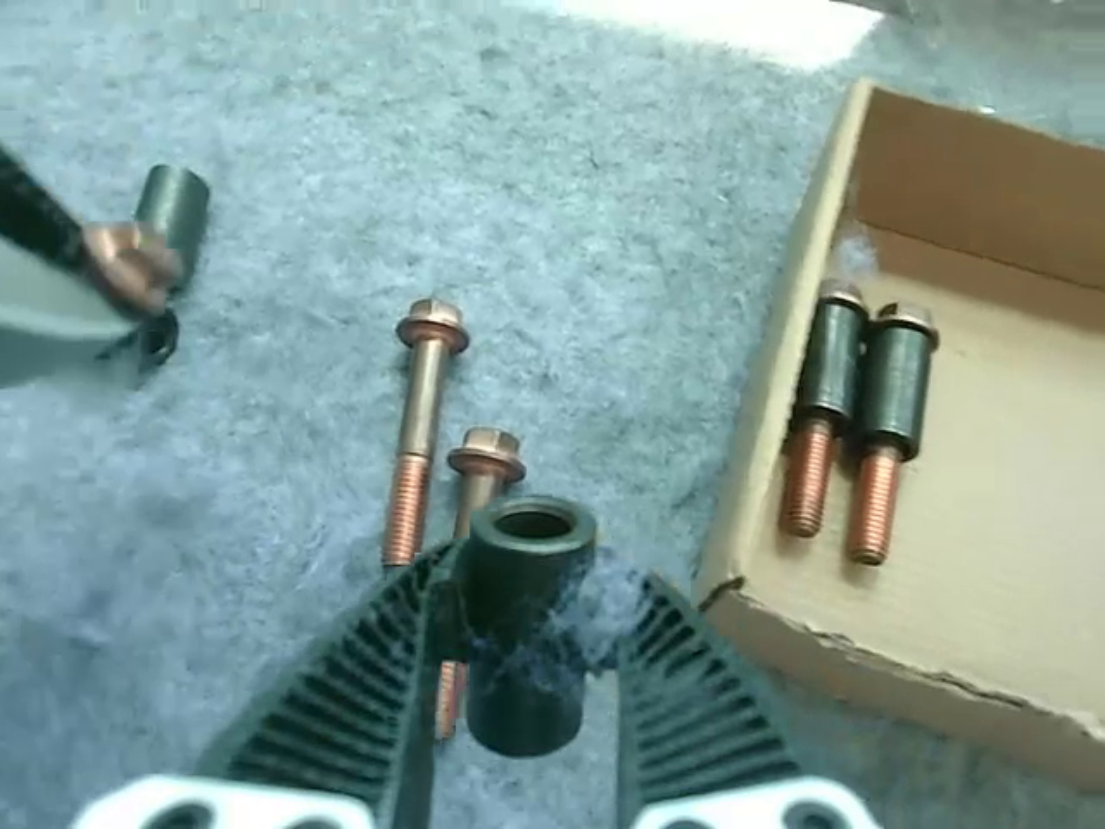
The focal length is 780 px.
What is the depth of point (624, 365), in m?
0.23
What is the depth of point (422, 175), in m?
0.26
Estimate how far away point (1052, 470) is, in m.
0.22
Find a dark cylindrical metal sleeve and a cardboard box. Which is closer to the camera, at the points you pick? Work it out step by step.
Dark cylindrical metal sleeve: at (527, 551), depth ≈ 10.4 cm
Cardboard box: at (972, 638), depth ≈ 19.5 cm
Compare the depths: 10.4 < 19.5
Answer: dark cylindrical metal sleeve
